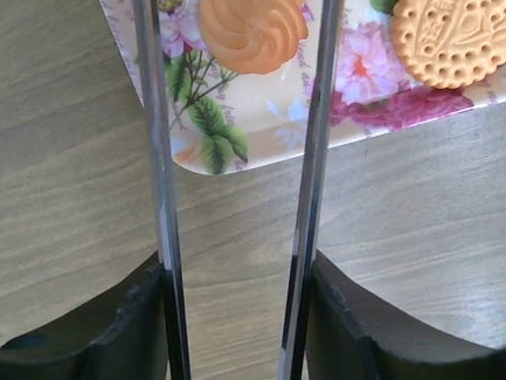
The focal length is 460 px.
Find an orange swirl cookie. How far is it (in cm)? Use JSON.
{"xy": [254, 15], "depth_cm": 16.5}
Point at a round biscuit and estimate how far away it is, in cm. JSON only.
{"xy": [461, 15], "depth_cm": 16.3}
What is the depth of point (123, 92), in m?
0.20
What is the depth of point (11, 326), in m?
0.26
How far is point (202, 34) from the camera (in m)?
0.17
